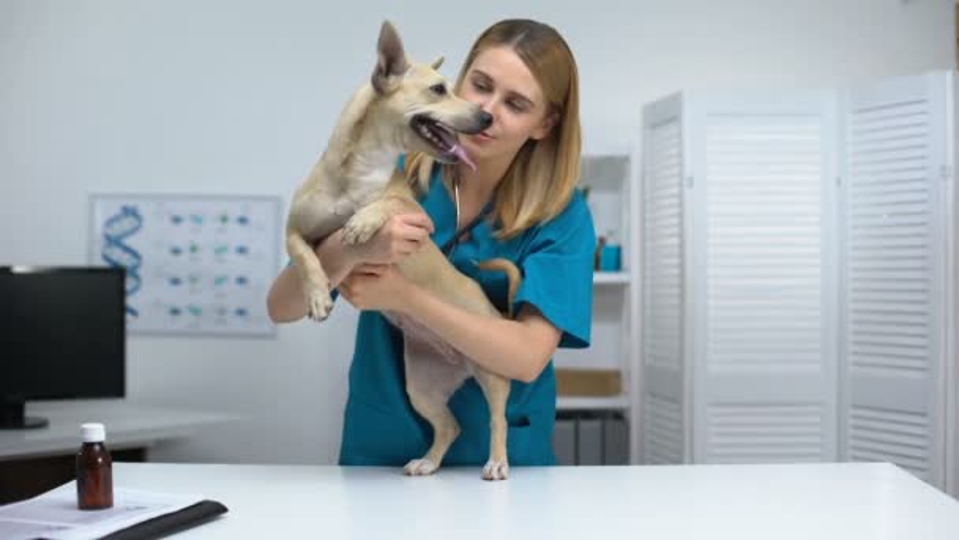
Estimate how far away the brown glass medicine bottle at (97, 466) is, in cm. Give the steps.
Opposite edges: (92, 422), (95, 510)
Physical size ≈ 12.0 cm
Apparent size = √((95 − 92)² + (510 − 422)²) = 88 px
Focal length ≈ 930 px
Distance = focal length × physical size / apparent size = 930 × 12.0 / 88 = 126.8 cm
